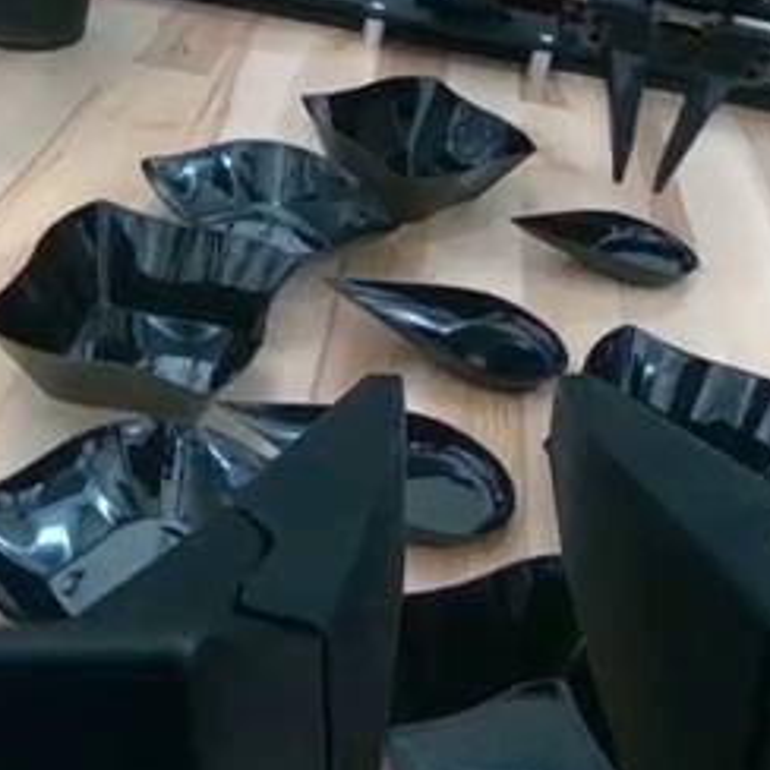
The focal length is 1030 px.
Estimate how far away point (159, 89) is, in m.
0.548
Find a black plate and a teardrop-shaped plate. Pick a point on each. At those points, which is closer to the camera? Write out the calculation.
Black plate: pixel (408, 134), depth ≈ 51.4 cm
Teardrop-shaped plate: pixel (620, 244), depth ≈ 46.4 cm
Comparison: 46.4 < 51.4
Closer to the camera: teardrop-shaped plate
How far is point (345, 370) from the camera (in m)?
0.384
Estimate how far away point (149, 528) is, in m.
0.280
